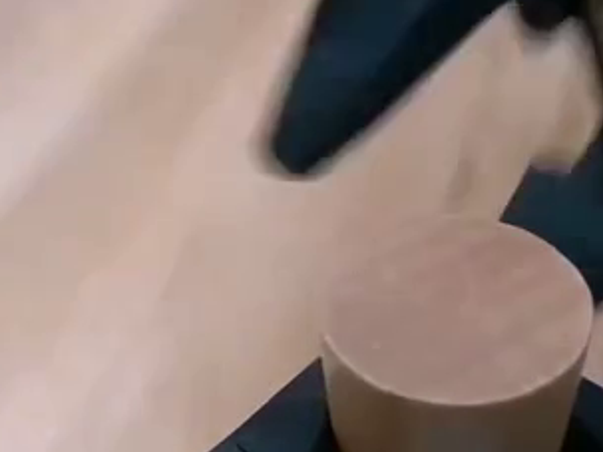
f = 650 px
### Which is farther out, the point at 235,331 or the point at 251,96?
The point at 251,96

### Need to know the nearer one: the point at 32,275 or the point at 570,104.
The point at 32,275

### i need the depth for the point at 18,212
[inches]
About 12.0 in

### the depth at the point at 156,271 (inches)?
About 12.1 in

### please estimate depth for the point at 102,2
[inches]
About 14.8 in

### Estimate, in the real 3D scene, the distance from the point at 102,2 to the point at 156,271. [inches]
About 6.4 in

